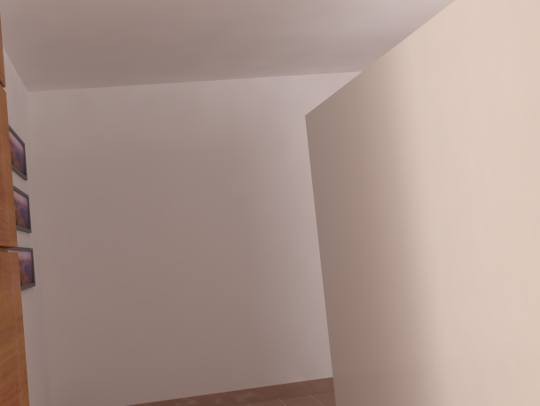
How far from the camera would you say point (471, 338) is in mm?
3013

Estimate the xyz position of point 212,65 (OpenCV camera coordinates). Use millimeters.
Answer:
(-417, -994, 5648)

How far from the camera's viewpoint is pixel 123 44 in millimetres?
4858

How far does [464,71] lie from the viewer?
2846mm

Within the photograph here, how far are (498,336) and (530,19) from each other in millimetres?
1106

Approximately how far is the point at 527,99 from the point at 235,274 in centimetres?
391

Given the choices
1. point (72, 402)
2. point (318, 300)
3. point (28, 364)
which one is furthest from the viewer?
point (318, 300)

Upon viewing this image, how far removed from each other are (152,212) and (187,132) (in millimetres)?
678

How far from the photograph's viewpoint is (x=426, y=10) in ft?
15.7

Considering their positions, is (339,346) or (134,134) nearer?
(339,346)

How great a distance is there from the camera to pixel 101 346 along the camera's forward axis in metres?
5.88

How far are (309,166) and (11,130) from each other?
2494 millimetres

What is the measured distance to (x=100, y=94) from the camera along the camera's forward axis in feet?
19.7

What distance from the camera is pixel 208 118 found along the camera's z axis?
6145 mm

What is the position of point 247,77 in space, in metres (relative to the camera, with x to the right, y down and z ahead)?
(-0.18, -0.99, 6.20)

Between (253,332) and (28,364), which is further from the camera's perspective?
(253,332)

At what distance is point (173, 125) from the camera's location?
6.09 meters

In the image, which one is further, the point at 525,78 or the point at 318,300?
the point at 318,300

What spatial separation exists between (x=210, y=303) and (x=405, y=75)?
10.3 feet

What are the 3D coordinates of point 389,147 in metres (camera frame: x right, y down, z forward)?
(0.56, -0.26, 3.68)

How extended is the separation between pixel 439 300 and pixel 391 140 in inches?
31.4

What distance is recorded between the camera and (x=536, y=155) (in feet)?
7.95

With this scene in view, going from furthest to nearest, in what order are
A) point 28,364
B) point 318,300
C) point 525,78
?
1. point 318,300
2. point 28,364
3. point 525,78
